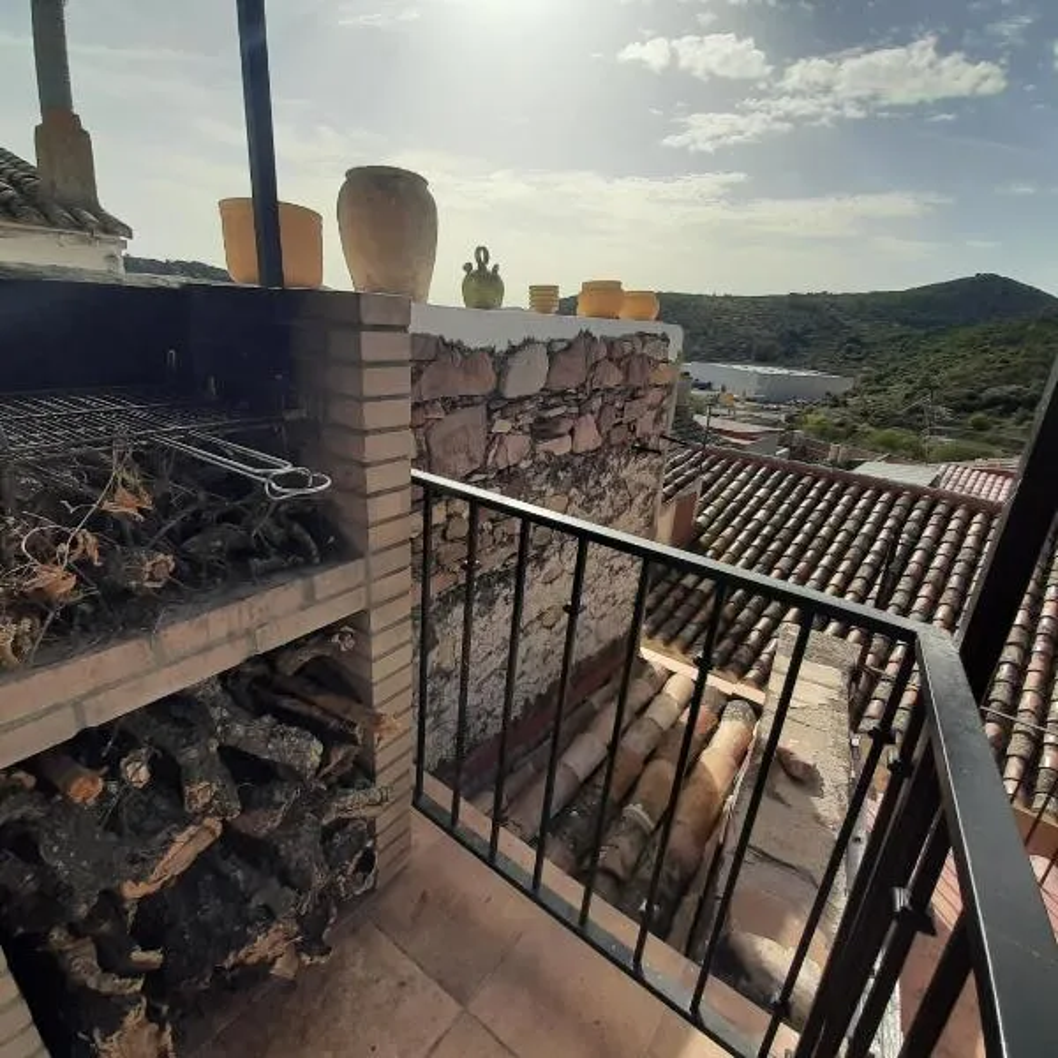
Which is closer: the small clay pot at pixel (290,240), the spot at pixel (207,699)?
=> spot at pixel (207,699)
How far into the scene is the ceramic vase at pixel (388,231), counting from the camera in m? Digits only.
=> 2.00
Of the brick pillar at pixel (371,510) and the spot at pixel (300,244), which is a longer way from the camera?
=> spot at pixel (300,244)
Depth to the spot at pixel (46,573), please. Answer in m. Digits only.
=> 1.04
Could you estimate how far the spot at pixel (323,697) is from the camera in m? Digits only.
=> 1.51
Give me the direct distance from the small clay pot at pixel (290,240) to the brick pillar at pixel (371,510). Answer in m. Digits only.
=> 0.97
